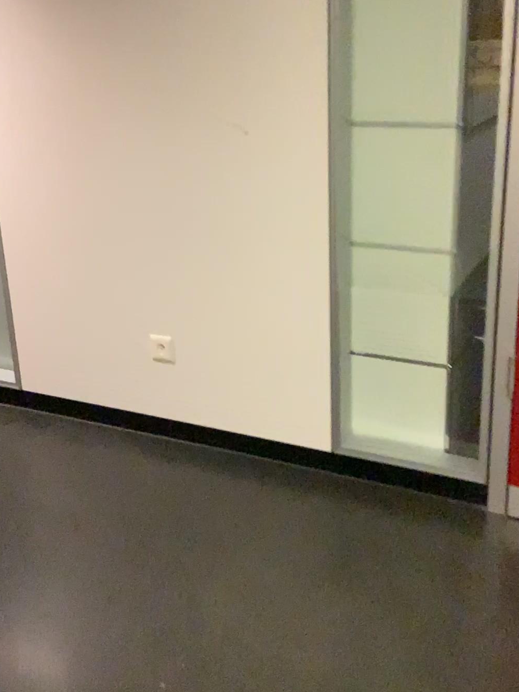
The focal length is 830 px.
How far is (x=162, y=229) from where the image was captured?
8.47 ft

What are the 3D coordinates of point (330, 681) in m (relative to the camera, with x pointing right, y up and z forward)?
(0.15, -0.72, 1.83)

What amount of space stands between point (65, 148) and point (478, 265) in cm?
135

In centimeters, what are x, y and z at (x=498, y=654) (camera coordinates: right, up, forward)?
(53, -68, 189)

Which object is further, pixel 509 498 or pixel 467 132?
pixel 509 498

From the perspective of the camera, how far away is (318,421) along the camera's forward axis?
2.56 meters

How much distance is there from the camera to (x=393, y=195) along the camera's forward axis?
91.3 inches

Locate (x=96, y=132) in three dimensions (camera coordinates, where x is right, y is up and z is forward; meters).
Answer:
(-0.51, 0.67, 2.56)

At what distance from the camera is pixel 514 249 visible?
2101mm

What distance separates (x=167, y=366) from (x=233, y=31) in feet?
3.61

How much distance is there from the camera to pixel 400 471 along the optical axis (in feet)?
8.24

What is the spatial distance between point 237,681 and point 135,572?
47 cm

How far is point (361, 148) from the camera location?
2312 mm

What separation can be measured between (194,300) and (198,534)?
2.36 ft

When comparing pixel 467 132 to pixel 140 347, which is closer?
pixel 467 132

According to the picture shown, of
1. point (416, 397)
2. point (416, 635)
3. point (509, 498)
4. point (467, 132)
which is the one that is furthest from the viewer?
point (416, 397)

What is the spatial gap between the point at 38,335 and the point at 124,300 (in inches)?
17.0

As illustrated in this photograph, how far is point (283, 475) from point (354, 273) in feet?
2.21

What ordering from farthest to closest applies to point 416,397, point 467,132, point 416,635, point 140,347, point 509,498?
point 140,347 → point 416,397 → point 509,498 → point 467,132 → point 416,635

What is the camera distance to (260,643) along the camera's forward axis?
1950 mm

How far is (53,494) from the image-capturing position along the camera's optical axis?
8.45 feet

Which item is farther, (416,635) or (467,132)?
(467,132)

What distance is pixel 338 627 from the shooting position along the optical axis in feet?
6.52
